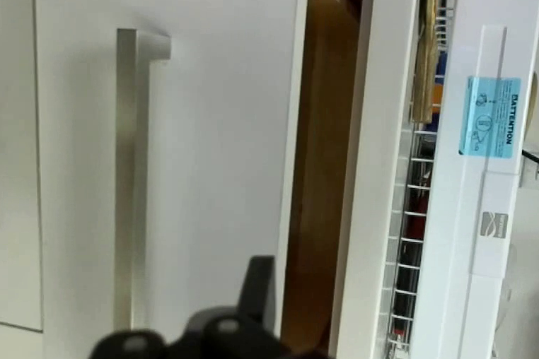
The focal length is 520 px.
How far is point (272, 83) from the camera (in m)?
0.534
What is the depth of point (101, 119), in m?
0.598
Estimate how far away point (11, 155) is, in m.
0.642
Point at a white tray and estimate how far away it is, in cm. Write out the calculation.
Position in the image: (469, 208)
Edge pixels: (432, 182), (517, 194)
Apparent size = √((517 − 432)² + (194 − 182)²) = 86 px
Physical size ≈ 10.2 cm
Distance from the camera = focal length × physical size ÷ apparent size = 520 × 10.2 ÷ 86 = 61.7 cm
